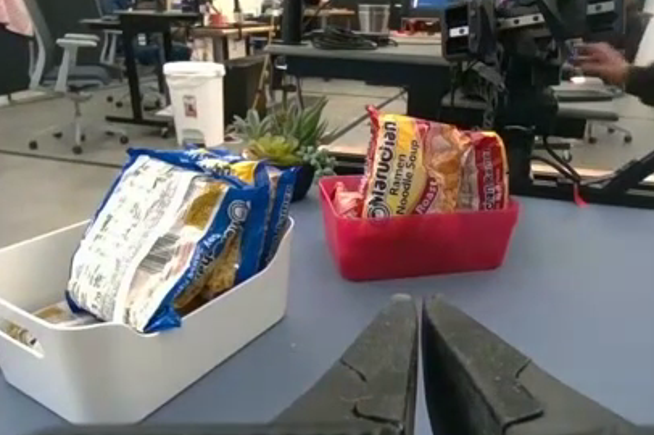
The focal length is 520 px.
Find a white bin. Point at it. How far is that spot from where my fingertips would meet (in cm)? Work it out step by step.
Where the fingertips would meet: at (420, 316), depth ≈ 11.0 cm
White bin: at (194, 76), depth ≈ 390.8 cm
Ahead = object depth - fingertip depth = 390.8 - 11.0 = 379.8 cm
Right of the fingertips ≈ -134.5 cm
Down from the fingertips ≈ -113.8 cm
Distance = √(ahead² + right² + down²) = √(379.8² + (-134.5)² + (-113.8)²) = 418.7 cm
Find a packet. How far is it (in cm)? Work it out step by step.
Pixel: (416, 149)
Edge pixels: (408, 214), (420, 119)
Apparent size = √((420 - 408)² + (214 - 119)²) = 96 px
Actual size ≈ 8.6 cm
Distance from the camera = focal length · actual size / apparent size = 520 · 8.6 / 96 = 46.6 cm
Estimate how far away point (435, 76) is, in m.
1.109
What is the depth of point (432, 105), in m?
1.144
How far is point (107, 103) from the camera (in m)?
4.539
